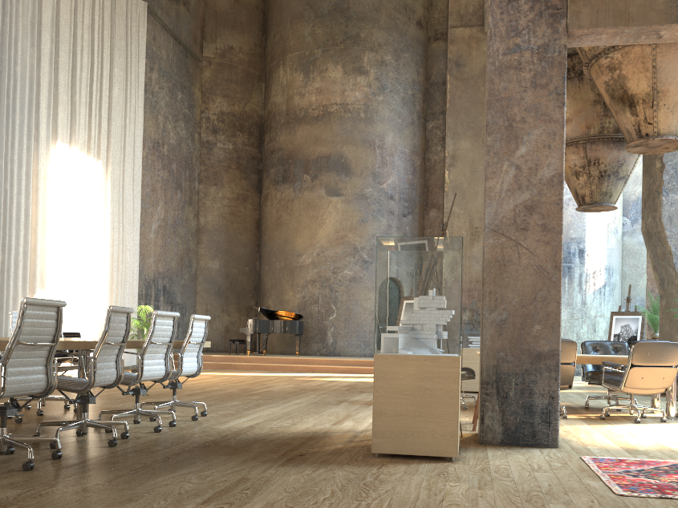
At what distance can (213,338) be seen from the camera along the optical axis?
67.6 feet

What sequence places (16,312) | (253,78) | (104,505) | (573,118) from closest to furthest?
(104,505), (16,312), (573,118), (253,78)

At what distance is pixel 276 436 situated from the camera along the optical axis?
18.8 feet

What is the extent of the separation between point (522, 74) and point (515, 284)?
1.69 meters

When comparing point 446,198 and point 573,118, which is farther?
point 573,118

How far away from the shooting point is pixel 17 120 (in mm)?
12369

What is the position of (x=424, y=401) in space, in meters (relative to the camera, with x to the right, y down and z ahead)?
(0.59, 1.02, 4.77)

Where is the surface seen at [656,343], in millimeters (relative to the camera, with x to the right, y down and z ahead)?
(3342, 942, 7363)

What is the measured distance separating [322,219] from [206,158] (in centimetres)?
408

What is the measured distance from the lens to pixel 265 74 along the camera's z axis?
2237 cm

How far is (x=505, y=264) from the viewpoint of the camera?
569cm

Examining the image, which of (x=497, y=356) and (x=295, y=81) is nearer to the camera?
(x=497, y=356)

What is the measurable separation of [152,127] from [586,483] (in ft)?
52.1

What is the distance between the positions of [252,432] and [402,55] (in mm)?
16790

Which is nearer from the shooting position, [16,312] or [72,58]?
[16,312]

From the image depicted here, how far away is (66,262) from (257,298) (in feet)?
28.3

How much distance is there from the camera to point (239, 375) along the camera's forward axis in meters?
14.7

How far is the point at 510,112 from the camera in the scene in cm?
584

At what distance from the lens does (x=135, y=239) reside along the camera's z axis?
16.5m

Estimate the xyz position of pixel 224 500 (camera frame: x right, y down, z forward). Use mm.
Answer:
(-572, 1226, 3405)

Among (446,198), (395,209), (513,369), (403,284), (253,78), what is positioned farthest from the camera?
(403,284)

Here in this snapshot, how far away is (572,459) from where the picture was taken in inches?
193

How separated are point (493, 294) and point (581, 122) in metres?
9.61
